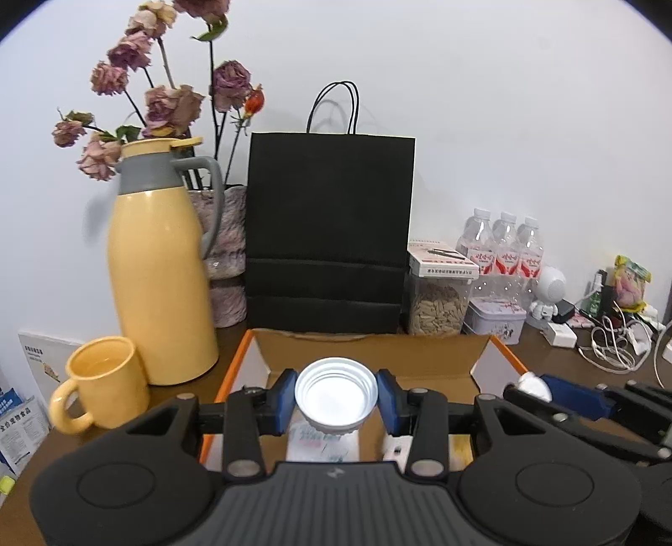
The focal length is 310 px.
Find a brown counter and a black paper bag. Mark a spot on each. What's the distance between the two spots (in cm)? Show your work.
Brown counter: pixel (546, 357), depth ≈ 47.8 cm
Black paper bag: pixel (328, 235), depth ≈ 47.7 cm
Offset in the image plane ≈ 45.2 cm
Depth offset = 47.8 - 47.7 = 0.1 cm
Distance = √(offset in the image plane² + depth offset²) = √(45.2² + 0.1²) = 45.2 cm
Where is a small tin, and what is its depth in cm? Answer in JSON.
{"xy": [496, 315], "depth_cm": 49.8}
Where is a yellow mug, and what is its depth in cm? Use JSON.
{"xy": [103, 384], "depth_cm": 26.2}
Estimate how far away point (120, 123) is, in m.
0.474
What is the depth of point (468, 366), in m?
0.420
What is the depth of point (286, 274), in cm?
49.9
